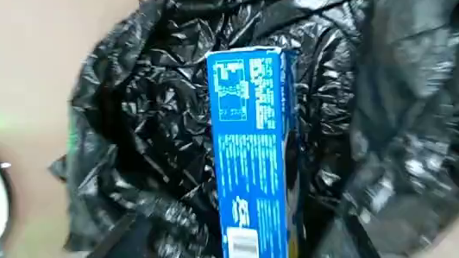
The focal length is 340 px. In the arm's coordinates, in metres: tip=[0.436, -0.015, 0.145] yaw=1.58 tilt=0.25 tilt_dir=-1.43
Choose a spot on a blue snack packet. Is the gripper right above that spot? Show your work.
Blue snack packet: at (251, 157)
Where the gripper would land: (282, 162)
Error right in the image ≈ -0.023 m
Error up in the image ≈ 0.002 m
Image right, in the arm's axes = (cos(yaw), sin(yaw)) = (cos(1.58), sin(1.58)) = (-0.009, 1.000)
Image up, in the arm's axes = (-sin(yaw), cos(yaw)) = (-1.000, -0.009)
Move = error right · image right + error up · image up = -0.023 · (-0.009, 1.000) + 0.002 · (-1.000, -0.009) = (-0.002, -0.023) m
Goal = tip + move = (0.436, -0.015) + (-0.002, -0.023) = (0.434, -0.038) m
Length of the move = √((-0.002)² + (-0.023)²) = 0.023 m
Lined up (within 0.02 m)? 0.023 ≥ 0.02, so no
